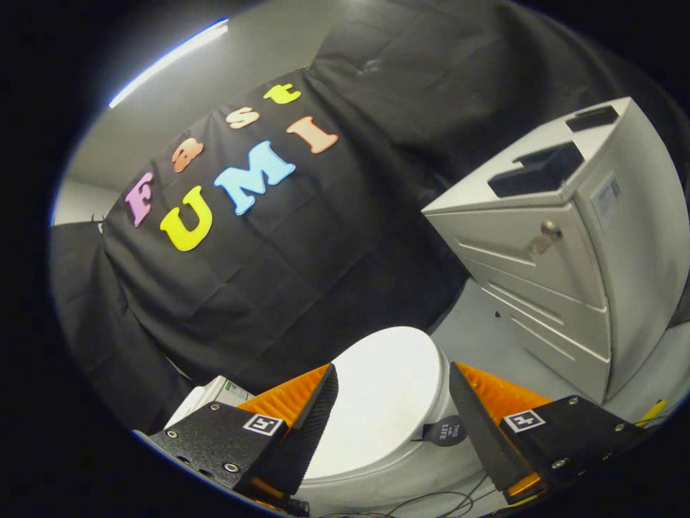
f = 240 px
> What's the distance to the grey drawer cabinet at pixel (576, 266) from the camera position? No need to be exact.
13cm
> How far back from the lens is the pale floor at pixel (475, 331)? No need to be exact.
82cm
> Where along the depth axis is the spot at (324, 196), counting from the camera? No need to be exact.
104cm
